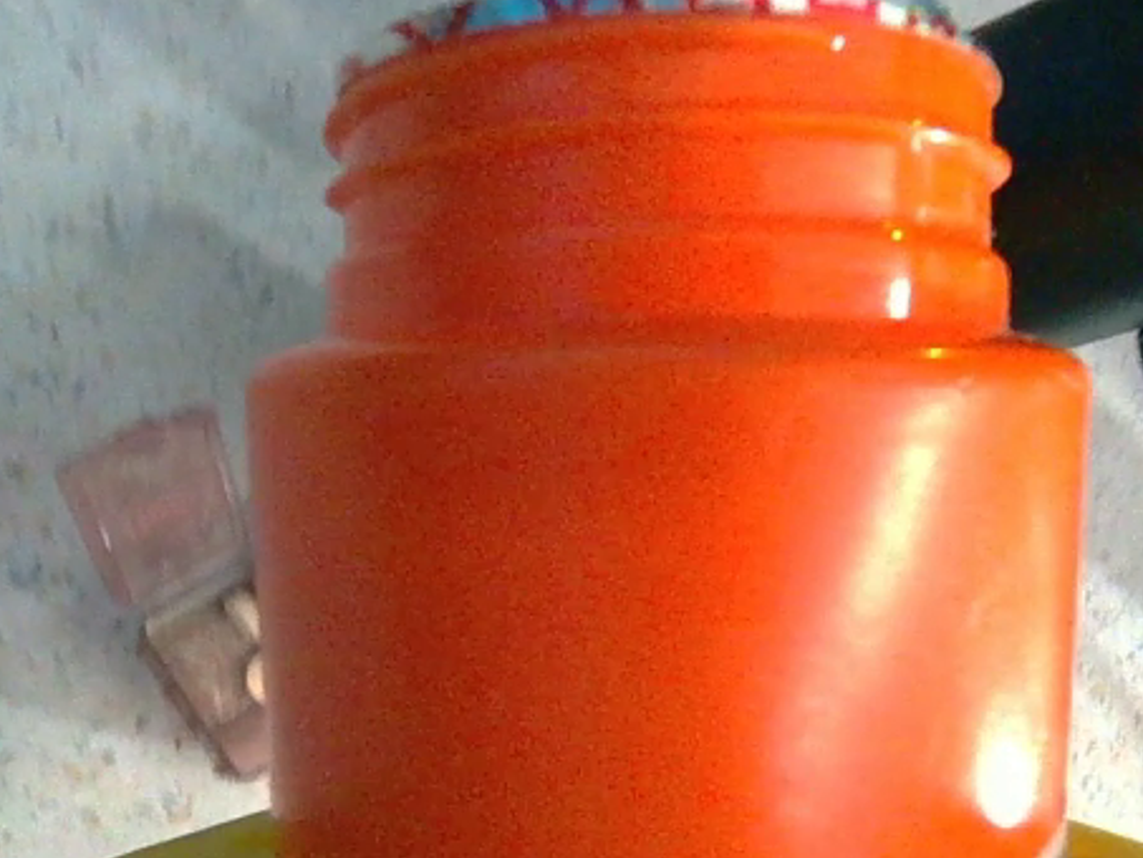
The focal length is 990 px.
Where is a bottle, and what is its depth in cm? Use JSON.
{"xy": [662, 642], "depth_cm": 4.8}
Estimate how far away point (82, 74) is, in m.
0.235
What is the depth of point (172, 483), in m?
0.177
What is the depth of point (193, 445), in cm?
17.5
